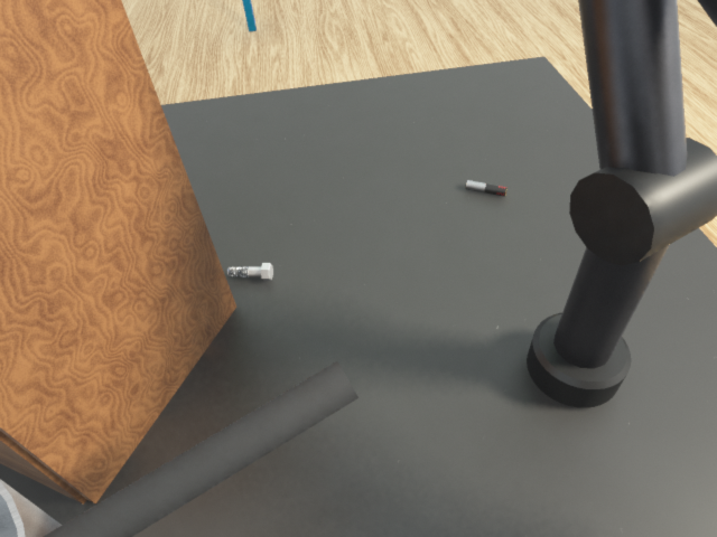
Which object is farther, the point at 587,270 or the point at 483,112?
the point at 483,112

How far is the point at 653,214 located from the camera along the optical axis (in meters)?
0.251

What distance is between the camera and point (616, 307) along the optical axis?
321 mm

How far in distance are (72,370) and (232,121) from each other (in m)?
0.481

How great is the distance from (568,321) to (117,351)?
31.0 centimetres

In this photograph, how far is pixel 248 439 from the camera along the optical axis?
246mm

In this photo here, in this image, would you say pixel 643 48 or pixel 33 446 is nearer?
pixel 643 48

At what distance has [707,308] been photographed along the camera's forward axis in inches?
17.48

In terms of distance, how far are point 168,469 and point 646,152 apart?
281 millimetres

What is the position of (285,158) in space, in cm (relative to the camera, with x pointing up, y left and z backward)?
(13.9, 9.2, -64.3)

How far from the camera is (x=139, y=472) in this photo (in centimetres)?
37.6

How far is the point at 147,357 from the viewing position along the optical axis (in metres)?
0.377

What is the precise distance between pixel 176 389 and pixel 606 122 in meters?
0.364

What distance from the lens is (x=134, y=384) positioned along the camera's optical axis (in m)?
0.371

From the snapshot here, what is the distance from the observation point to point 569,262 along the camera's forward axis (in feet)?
1.611

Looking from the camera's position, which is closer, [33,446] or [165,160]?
[33,446]

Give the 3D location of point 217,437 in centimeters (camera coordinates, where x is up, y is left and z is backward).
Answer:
(-8.3, 6.8, -24.9)
